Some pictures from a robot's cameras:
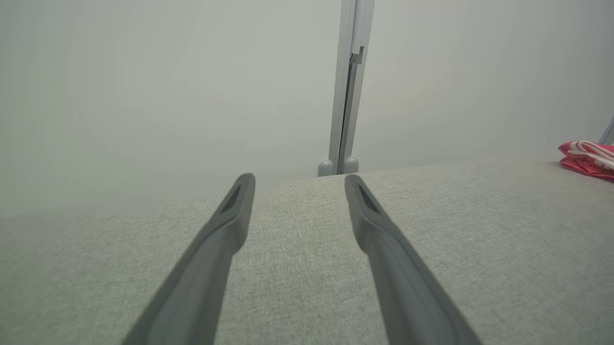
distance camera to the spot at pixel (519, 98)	643 mm
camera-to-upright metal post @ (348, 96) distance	537 mm
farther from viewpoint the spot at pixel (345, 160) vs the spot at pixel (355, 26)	the spot at pixel (345, 160)
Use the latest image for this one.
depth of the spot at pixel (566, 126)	739 mm
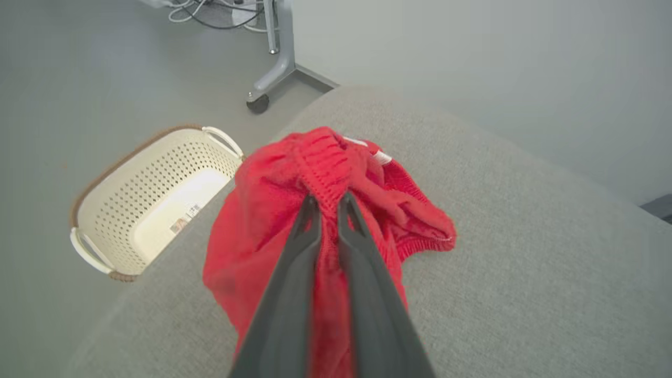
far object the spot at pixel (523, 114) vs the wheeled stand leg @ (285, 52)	the wheeled stand leg @ (285, 52)
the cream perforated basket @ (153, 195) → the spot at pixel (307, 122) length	481 mm
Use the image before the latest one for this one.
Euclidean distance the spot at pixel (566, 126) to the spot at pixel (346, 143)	791 mm
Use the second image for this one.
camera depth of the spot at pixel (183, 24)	1066 mm
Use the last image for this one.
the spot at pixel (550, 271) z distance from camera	224 mm
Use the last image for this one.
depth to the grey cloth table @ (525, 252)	233 mm
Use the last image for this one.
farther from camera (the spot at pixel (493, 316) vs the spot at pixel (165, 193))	the spot at pixel (165, 193)
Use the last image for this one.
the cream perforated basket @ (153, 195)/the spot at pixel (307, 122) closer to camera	the spot at pixel (307, 122)
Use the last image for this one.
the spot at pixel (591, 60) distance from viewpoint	394 mm
